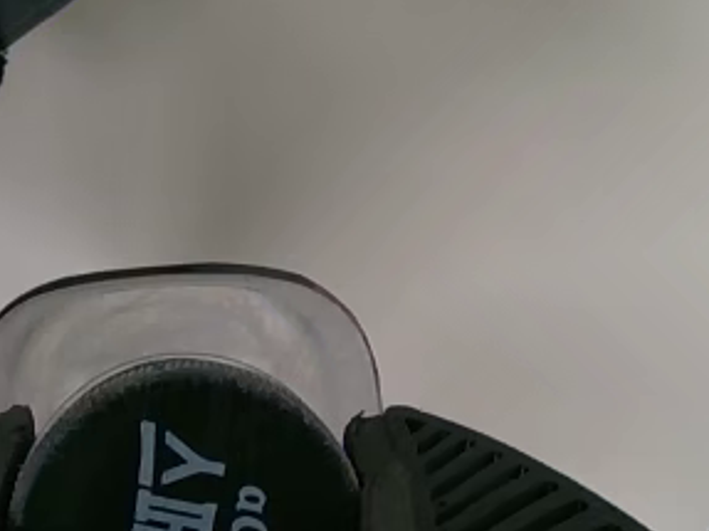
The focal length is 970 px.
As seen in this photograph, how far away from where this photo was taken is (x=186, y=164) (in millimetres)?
375

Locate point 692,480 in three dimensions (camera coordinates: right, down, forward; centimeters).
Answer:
(13.3, 8.5, 38.9)

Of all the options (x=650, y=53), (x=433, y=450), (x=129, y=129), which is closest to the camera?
(x=433, y=450)

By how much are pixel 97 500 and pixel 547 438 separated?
30.7cm

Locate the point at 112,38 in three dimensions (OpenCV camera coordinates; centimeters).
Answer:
(-9.4, -8.7, 37.9)

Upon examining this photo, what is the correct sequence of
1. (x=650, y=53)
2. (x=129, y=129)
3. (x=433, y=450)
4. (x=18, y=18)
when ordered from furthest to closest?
(x=650, y=53), (x=129, y=129), (x=18, y=18), (x=433, y=450)

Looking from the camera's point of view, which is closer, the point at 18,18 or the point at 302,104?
the point at 18,18

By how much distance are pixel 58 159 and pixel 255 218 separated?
0.078 metres

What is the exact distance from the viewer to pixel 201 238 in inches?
14.57

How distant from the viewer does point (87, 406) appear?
0.094 meters

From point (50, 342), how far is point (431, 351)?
26.1cm

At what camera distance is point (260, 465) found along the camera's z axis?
97mm

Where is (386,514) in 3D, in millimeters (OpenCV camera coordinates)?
(3, 25, 94)

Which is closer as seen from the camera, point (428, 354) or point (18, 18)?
point (18, 18)

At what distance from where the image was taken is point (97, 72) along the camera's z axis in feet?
1.230

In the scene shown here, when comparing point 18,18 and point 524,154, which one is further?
point 524,154

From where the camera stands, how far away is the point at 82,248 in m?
0.360

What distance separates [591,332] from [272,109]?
15.3cm

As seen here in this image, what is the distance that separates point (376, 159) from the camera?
390mm

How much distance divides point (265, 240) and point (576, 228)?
0.410 ft

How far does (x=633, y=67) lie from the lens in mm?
419

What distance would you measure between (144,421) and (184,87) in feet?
0.989

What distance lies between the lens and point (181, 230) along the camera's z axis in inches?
14.54
